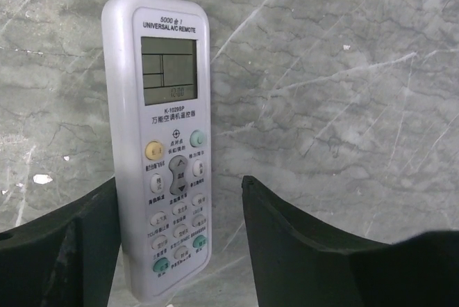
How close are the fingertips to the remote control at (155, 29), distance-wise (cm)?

About 7.2 cm

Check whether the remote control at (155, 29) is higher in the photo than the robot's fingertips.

Yes

